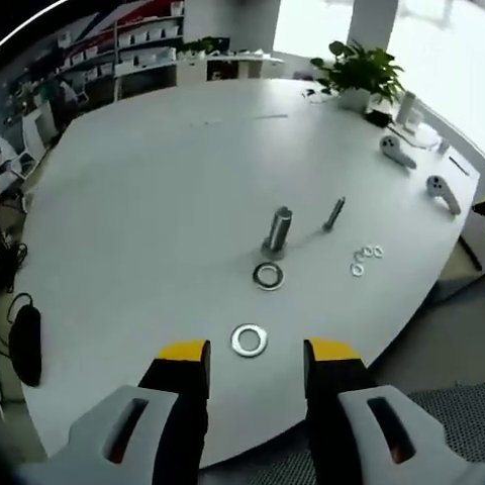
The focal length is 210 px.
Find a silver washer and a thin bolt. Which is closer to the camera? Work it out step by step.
Silver washer: at (249, 340), depth ~ 20.4 cm
Thin bolt: at (333, 214), depth ~ 27.2 cm
Depths: 20.4 < 27.2
Closer: silver washer
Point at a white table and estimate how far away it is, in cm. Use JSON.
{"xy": [169, 172], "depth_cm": 34.8}
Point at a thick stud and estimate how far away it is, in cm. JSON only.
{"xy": [278, 228], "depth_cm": 22.6}
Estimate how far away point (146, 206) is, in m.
0.296
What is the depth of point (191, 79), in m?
2.084
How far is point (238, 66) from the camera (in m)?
2.646
